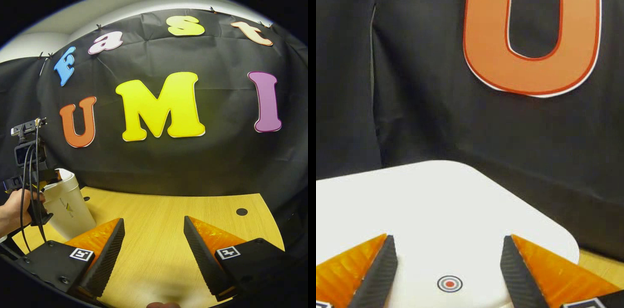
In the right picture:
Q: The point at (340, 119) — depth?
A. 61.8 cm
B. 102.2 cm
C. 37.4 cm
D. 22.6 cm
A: A.
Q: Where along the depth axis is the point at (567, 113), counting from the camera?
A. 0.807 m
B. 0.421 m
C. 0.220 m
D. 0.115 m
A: B.
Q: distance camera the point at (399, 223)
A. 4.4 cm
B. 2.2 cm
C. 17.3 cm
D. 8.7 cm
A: C.
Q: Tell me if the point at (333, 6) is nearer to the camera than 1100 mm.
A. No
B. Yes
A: B.
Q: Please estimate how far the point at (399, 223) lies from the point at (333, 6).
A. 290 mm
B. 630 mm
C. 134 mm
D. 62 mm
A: B.
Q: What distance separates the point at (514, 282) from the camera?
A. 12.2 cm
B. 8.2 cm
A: A.
